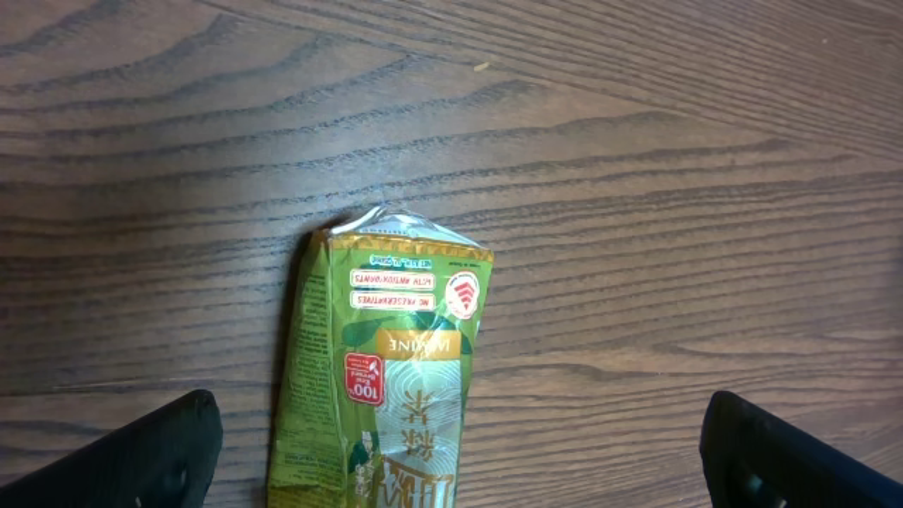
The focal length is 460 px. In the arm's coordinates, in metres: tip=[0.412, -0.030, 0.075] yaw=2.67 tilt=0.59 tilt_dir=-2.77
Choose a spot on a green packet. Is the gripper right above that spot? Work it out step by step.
Green packet: at (392, 281)
Spot straight below the gripper: (395, 370)
Offset right in the image ~ 0.000 m
Offset up in the image ~ 0.025 m
Image right, in the arm's axes = (cos(yaw), sin(yaw)) = (cos(2.67), sin(2.67)) = (-0.891, 0.454)
Image up, in the arm's axes = (-sin(yaw), cos(yaw)) = (-0.454, -0.891)
Move = offset right * image right + offset up * image up = 0.000 * (-0.891, 0.454) + 0.025 * (-0.454, -0.891) = (-0.011, -0.022) m
Goal = tip + move = (0.412, -0.030) + (-0.011, -0.022) = (0.401, -0.052) m
Length of the move = sqrt((-0.011)**2 + (-0.022)**2) = 0.025 m
Lined up (within 0.02 m)? 0.025 >= 0.02, so no
